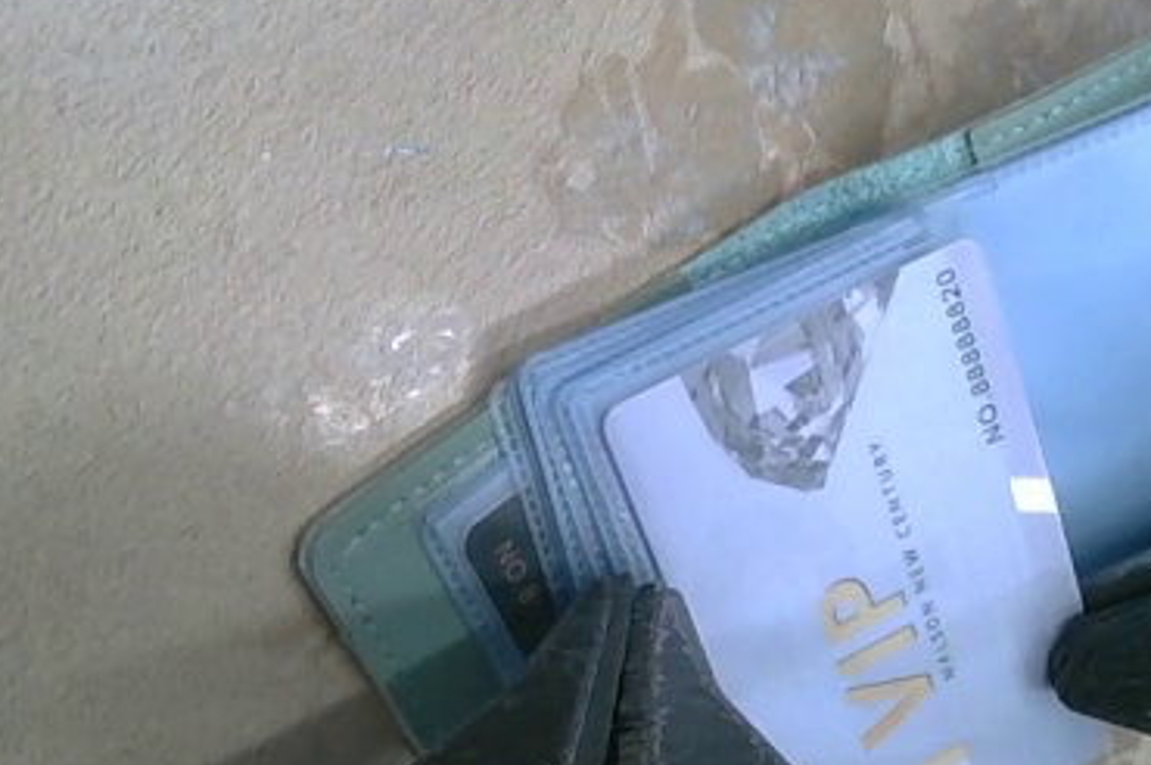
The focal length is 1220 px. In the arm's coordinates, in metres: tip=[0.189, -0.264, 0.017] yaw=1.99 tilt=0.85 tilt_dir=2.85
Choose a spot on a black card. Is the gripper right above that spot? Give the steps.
Black card: pixel (508, 576)
Where the gripper would land: (583, 586)
Offset right in the image ≈ -0.013 m
Offset up in the image ≈ 0.006 m
Image right, in the arm's axes = (cos(yaw), sin(yaw)) = (cos(1.99), sin(1.99)) = (-0.407, 0.913)
Image up, in the arm's axes = (-sin(yaw), cos(yaw)) = (-0.913, -0.407)
Move = offset right × image right + offset up × image up = -0.013 × (-0.407, 0.913) + 0.006 × (-0.913, -0.407) = (0.000, -0.014) m
New position = tip + move = (0.189, -0.264) + (0.000, -0.014) = (0.189, -0.278) m
Length of the move = √(0.000² + (-0.014)²) = 0.014 m
Lined up (within 0.02 m)? 0.014 < 0.02, so yes
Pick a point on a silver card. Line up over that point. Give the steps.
Silver card: pixel (832, 558)
Where the gripper would land: (583, 586)
Offset right in the image ≈ 0.032 m
Offset up in the image ≈ 0.001 m
Image right, in the arm's axes = (cos(yaw), sin(yaw)) = (cos(1.99), sin(1.99)) = (-0.407, 0.913)
Image up, in the arm's axes = (-sin(yaw), cos(yaw)) = (-0.913, -0.407)
Move = offset right × image right + offset up × image up = 0.032 × (-0.407, 0.913) + 0.001 × (-0.913, -0.407) = (-0.014, 0.029) m
New position = tip + move = (0.189, -0.264) + (-0.014, 0.029) = (0.175, -0.235) m
Length of the move = √((-0.014)² + 0.029²) = 0.032 m
Lined up before moving (within 0.02 m)? 0.032 ≥ 0.02, so no
